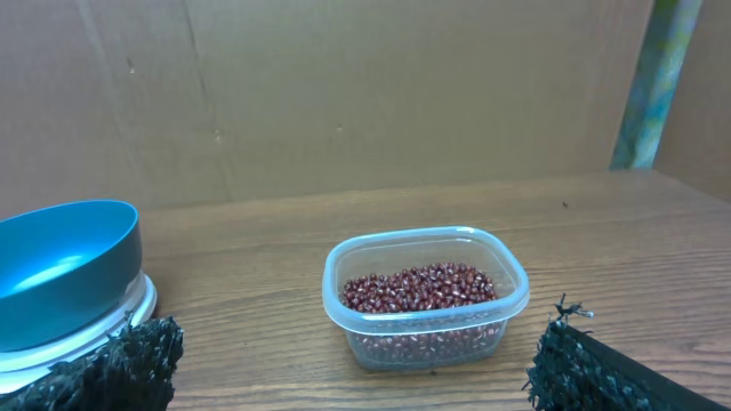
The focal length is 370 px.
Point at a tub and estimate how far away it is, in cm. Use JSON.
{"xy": [342, 257], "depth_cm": 33.3}
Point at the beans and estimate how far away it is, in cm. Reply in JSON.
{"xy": [423, 289], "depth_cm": 32.6}
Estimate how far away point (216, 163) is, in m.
0.598
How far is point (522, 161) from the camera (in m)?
0.628
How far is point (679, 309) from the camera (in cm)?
33.6
